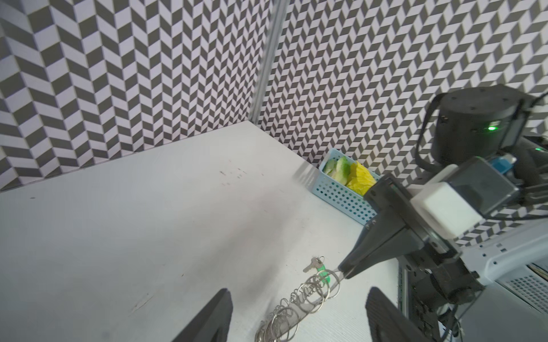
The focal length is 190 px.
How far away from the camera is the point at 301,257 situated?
431 millimetres

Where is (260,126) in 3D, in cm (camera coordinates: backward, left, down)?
(-79.8, 12.4, -22.5)

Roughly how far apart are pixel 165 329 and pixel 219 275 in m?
0.096

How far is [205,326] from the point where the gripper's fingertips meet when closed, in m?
0.042

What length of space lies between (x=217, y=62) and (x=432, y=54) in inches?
21.96

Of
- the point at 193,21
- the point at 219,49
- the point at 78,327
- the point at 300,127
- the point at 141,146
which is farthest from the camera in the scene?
the point at 300,127

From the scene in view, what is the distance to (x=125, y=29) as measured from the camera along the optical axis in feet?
1.014

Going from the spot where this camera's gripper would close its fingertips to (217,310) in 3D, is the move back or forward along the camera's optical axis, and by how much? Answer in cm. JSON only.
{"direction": "back", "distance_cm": 2.1}

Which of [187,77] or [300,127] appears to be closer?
[187,77]

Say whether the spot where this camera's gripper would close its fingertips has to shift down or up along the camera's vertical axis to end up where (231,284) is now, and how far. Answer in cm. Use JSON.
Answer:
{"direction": "down", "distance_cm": 11.5}

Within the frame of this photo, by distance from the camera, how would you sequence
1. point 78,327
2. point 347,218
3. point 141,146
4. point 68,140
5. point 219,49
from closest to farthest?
1. point 78,327
2. point 68,140
3. point 141,146
4. point 219,49
5. point 347,218

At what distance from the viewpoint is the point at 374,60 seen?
0.556 m

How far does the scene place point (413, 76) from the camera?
53.8 cm

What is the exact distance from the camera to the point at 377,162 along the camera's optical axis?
676 mm

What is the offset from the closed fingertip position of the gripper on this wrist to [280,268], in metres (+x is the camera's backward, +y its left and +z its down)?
(-0.298, 0.022, 0.111)

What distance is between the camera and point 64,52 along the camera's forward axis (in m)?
0.268

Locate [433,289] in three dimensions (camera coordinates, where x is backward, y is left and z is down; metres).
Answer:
(-0.428, -0.316, 0.220)

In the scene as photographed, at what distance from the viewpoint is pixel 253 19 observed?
521mm

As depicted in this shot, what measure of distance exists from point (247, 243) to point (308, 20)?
2.052ft

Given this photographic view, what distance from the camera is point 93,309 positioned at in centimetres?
25.1

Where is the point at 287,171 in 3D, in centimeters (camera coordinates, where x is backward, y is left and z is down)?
(-63.8, 1.1, -3.8)

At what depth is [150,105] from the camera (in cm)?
40.6

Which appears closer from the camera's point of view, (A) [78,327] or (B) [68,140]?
(A) [78,327]

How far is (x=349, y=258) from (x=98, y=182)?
473mm

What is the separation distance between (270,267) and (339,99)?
20.97 inches

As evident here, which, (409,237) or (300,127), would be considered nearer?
(409,237)

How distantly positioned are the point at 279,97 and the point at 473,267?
69.3 centimetres
